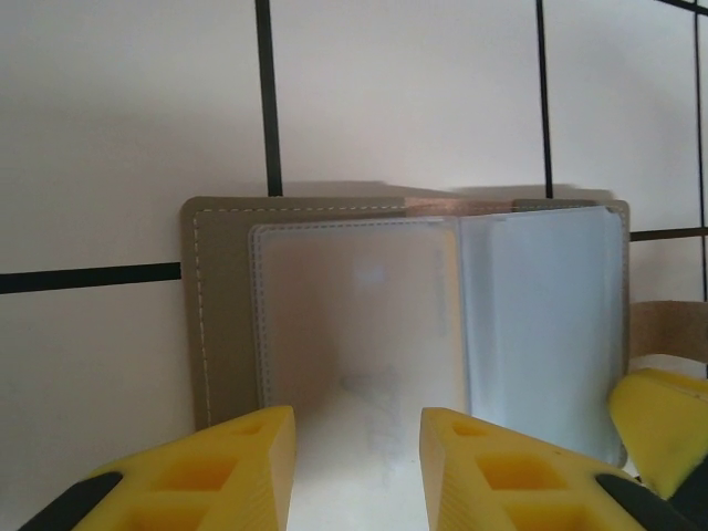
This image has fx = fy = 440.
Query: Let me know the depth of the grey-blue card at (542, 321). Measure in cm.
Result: 13.9cm
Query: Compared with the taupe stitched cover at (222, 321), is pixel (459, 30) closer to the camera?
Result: No
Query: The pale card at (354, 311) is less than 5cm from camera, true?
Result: No
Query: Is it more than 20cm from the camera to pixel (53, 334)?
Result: No
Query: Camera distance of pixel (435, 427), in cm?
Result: 8.0cm
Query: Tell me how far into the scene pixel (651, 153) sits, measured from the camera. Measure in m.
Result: 0.181m
